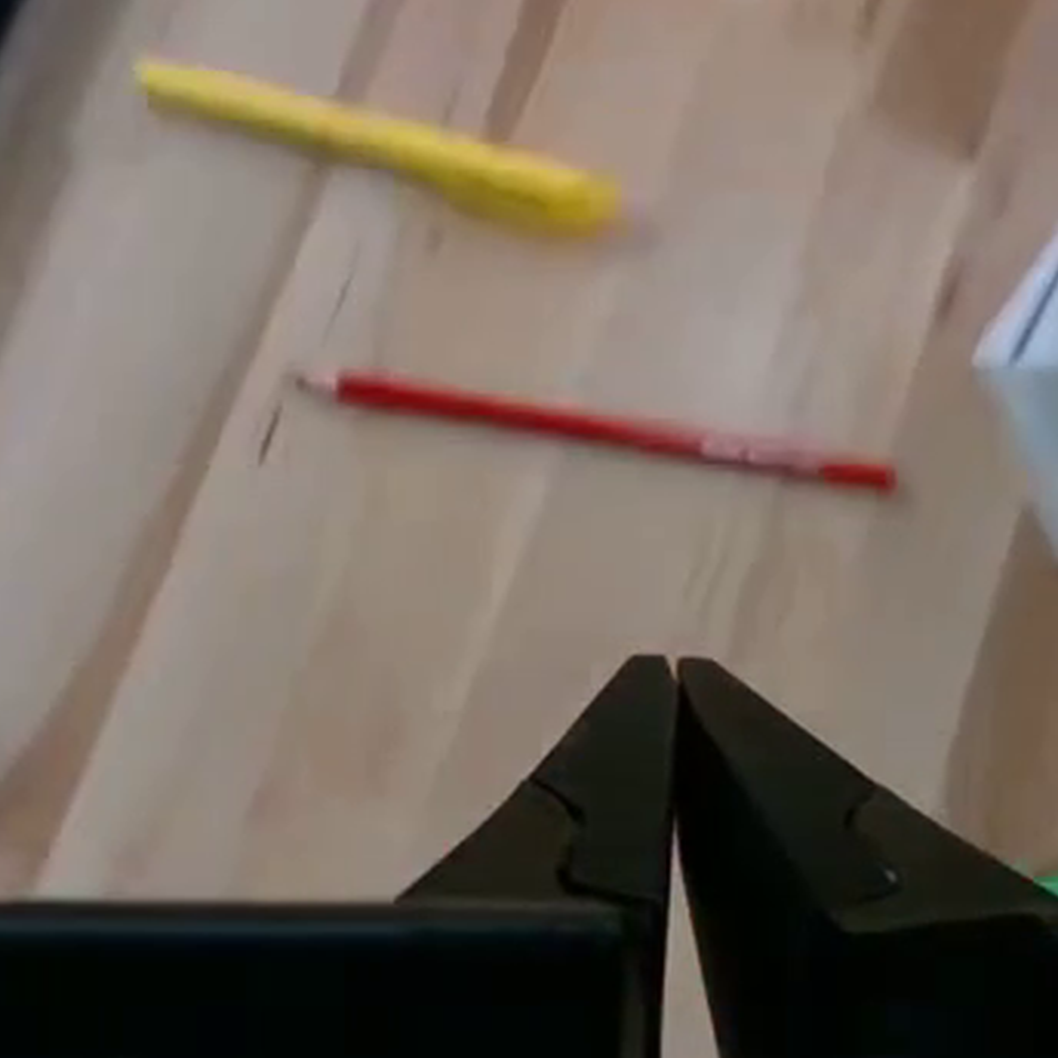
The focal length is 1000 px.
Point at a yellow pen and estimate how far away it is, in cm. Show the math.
Location: (512, 186)
Endpoints: (143, 87), (616, 213)
Apparent size = sqrt((616 - 143)^2 + (213 - 87)^2) = 489 px
Physical size ≈ 13.6 cm
Depth = focal length * physical size / apparent size = 1000 * 13.6 / 489 = 27.8 cm
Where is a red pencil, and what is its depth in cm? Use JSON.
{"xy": [367, 389], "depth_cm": 27.3}
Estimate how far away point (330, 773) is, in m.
0.26
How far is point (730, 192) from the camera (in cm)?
29.5
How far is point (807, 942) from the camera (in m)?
0.06
